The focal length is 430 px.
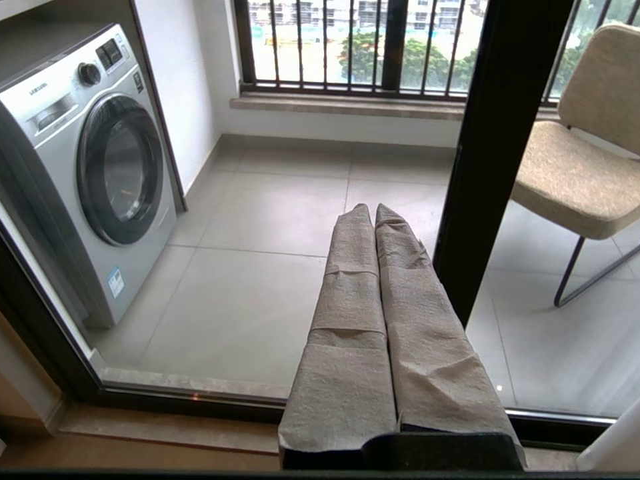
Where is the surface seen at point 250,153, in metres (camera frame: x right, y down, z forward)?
(-0.344, -0.424, 2.203)

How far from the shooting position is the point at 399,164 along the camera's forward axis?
6.930 ft

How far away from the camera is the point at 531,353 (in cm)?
136.8

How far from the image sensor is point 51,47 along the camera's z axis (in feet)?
3.768

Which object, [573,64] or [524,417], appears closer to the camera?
[524,417]

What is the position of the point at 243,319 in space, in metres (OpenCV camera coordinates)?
(-0.258, 0.274, 1.494)

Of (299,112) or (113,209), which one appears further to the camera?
(299,112)

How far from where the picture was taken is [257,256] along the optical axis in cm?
170.4

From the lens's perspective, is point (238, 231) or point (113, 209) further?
point (238, 231)

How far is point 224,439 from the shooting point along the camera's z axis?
3.846 ft

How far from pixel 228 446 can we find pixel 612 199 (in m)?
1.355

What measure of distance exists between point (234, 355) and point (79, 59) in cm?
94.5

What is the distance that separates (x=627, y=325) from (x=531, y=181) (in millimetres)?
588

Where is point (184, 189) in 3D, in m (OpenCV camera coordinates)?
(-0.563, -0.208, 1.849)

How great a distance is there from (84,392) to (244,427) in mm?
452

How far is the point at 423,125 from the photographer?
208.5 centimetres

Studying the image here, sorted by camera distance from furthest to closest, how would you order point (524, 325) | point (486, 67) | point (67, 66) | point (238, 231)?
point (238, 231) > point (524, 325) > point (67, 66) > point (486, 67)

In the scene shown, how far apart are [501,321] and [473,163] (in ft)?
3.317

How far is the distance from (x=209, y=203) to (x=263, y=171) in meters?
0.318

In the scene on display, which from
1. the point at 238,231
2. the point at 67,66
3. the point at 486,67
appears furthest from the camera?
the point at 238,231

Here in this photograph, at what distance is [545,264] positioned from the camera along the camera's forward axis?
1628 millimetres

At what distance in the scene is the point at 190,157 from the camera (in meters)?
1.896

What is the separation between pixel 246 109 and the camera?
2.167 m
